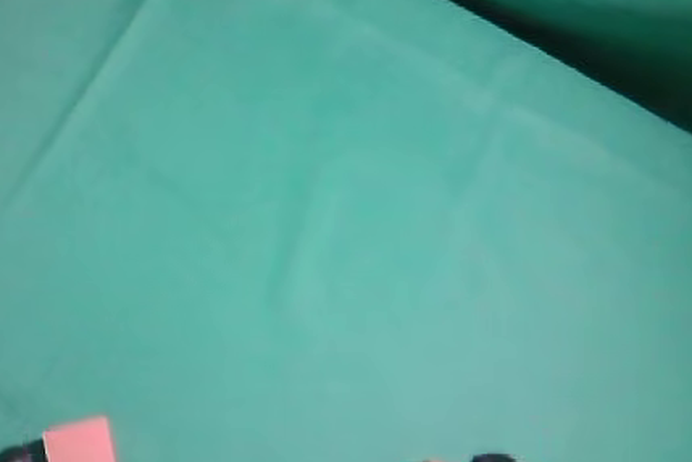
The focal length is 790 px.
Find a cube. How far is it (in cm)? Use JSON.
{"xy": [78, 448], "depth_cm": 37.5}
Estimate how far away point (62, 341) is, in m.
0.41
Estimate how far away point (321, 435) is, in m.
0.42
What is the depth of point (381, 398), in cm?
43.5
